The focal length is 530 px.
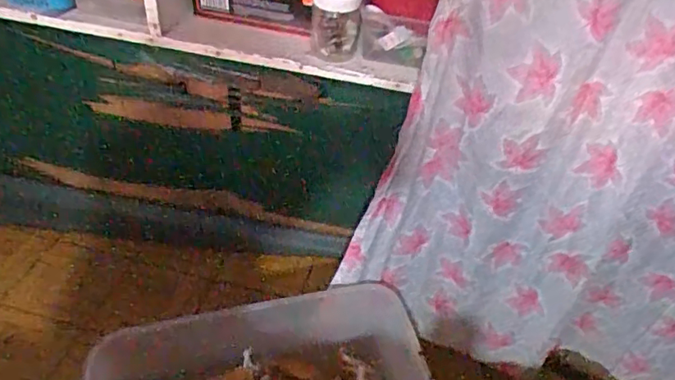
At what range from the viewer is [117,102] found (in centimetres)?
131.4

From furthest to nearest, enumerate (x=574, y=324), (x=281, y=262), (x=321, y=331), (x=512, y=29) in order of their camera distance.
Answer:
(x=281, y=262)
(x=574, y=324)
(x=321, y=331)
(x=512, y=29)

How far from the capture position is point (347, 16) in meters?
0.791

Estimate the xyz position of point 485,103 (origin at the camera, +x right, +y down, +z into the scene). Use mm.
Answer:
(205, -120, 718)

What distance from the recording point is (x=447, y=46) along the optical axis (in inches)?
26.77

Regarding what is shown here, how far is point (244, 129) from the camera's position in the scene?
4.357 feet

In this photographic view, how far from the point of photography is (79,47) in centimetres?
118.9

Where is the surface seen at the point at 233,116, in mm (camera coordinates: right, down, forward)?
(-253, -181, 1295)

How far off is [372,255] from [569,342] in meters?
0.499

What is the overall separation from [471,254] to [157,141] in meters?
0.867

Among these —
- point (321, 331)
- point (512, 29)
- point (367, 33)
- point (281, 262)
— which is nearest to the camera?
point (512, 29)

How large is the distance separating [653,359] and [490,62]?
74.1 cm

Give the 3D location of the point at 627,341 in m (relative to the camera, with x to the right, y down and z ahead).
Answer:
(0.571, 0.297, 1.017)

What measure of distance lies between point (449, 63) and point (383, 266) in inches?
16.65

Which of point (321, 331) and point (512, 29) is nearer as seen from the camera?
point (512, 29)

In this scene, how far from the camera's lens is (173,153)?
4.588ft

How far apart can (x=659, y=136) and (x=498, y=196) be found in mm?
233

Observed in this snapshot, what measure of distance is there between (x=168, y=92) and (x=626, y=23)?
0.994 m

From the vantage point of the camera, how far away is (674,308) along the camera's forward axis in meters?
0.923

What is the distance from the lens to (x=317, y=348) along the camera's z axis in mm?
943

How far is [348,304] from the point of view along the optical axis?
3.024 ft

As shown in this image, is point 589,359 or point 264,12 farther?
point 589,359

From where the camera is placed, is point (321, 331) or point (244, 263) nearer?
point (321, 331)
